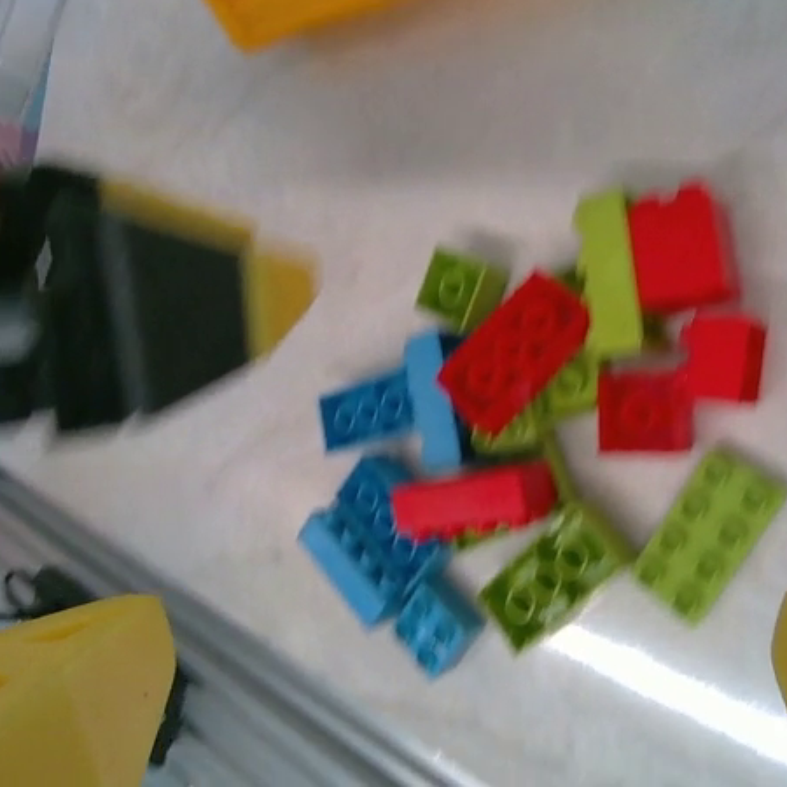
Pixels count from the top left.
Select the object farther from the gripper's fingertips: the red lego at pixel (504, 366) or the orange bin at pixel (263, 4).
orange bin

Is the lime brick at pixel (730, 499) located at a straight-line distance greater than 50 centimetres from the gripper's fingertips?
no

